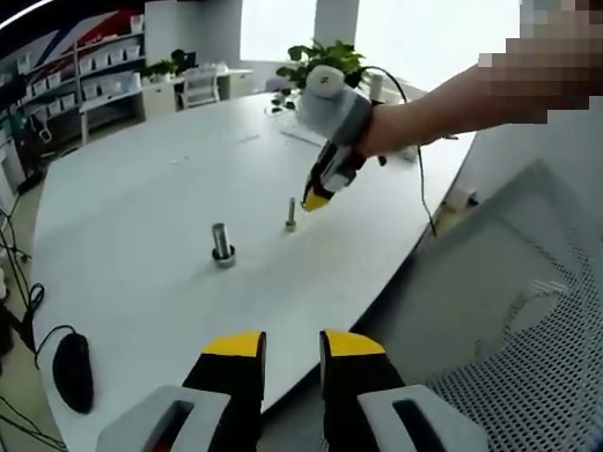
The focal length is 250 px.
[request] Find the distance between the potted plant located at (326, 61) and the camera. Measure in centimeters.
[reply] The potted plant located at (326, 61) sits about 89.7 cm away.
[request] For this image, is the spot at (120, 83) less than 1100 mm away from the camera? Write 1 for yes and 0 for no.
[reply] 0
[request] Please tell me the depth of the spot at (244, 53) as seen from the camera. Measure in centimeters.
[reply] The camera is 369.0 cm from the spot at (244, 53).
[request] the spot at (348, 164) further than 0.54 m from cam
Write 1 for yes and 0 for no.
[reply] 0
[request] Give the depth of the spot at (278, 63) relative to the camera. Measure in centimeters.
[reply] The camera is 338.0 cm from the spot at (278, 63).
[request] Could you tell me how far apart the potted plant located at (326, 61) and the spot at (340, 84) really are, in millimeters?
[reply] Around 893 mm.
